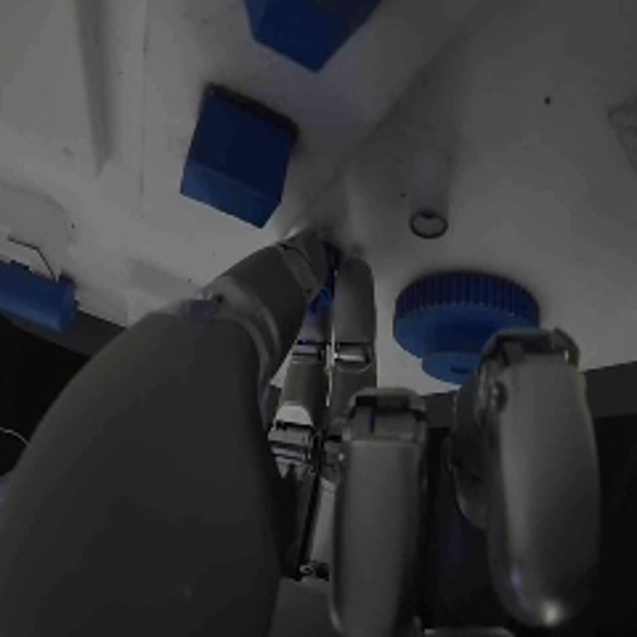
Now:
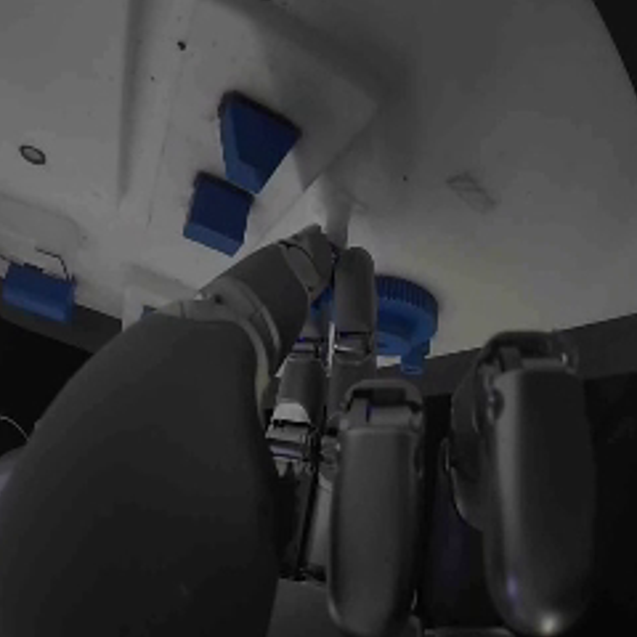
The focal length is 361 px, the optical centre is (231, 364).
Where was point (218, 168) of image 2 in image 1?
[235, 76]
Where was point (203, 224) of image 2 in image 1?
[214, 167]
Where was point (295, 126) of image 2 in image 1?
out of view
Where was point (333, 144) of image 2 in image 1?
[446, 10]
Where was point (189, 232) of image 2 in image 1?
[191, 183]
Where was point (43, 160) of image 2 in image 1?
out of view
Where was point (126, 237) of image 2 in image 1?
[120, 222]
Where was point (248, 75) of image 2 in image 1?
out of view
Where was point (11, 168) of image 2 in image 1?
out of view
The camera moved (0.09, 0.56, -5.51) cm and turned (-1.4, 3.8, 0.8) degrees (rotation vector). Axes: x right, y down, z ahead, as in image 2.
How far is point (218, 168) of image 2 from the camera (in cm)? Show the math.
Same point in image 1: (235, 76)
Lens distortion: too large to triangulate
Estimated depth ≈ 12.1 cm
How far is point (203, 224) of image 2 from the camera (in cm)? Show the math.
Same point in image 1: (214, 167)
Lens distortion: too large to triangulate
Estimated depth ≈ 12.5 cm
